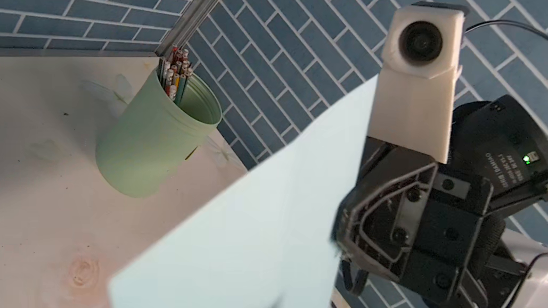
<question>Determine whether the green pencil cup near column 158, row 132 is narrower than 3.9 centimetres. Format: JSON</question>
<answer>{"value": false}</answer>
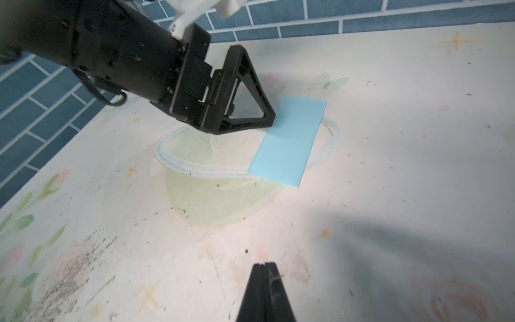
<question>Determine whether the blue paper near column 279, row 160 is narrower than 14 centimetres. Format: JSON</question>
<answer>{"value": true}</answer>
